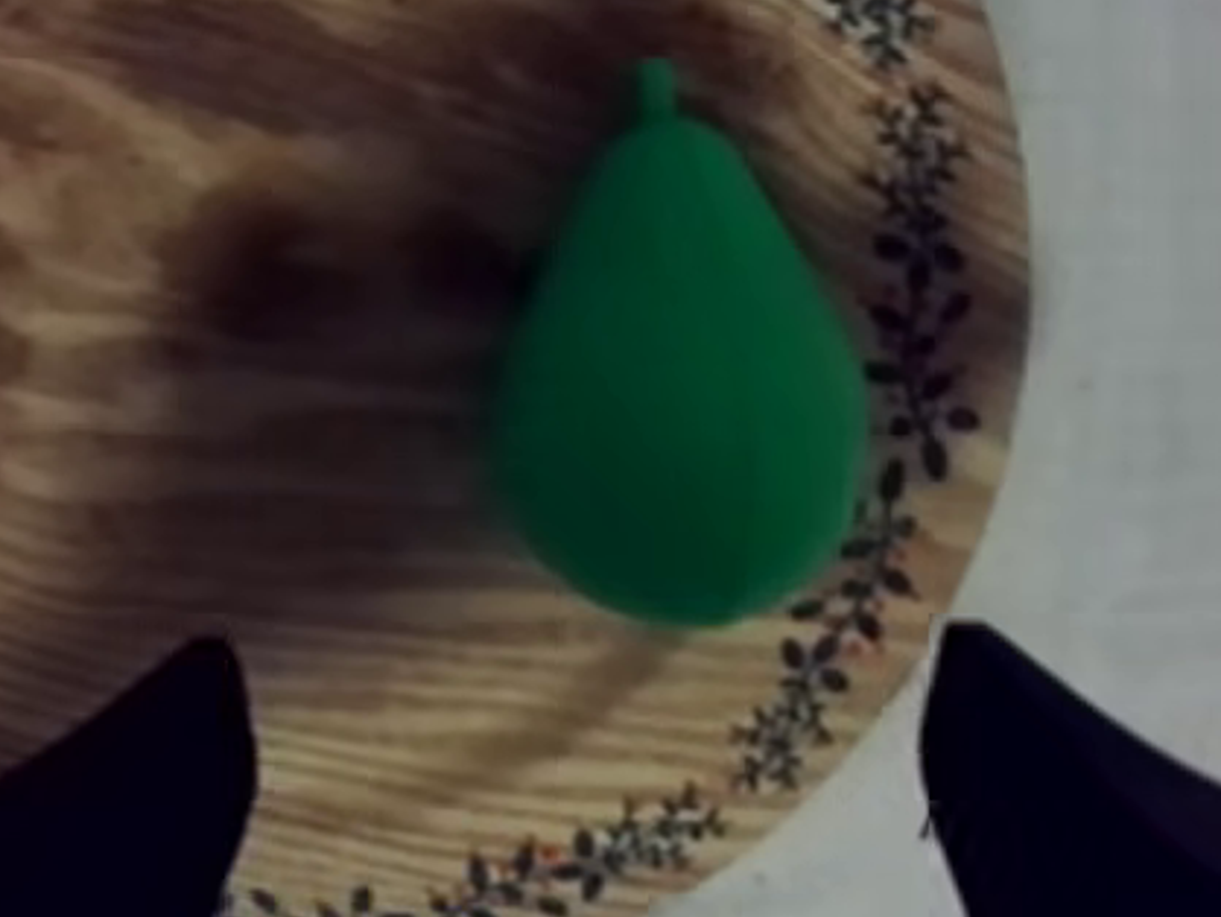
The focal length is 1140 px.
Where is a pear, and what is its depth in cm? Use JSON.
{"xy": [673, 392], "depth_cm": 16.6}
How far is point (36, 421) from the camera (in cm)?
19.8
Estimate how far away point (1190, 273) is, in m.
0.226
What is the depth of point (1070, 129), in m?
0.214
